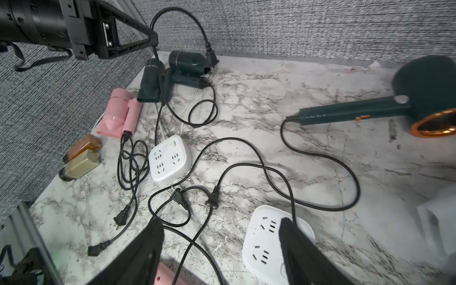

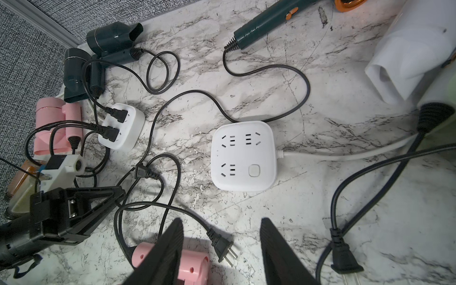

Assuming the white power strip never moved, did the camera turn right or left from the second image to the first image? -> right
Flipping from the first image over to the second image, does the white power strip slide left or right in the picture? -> right
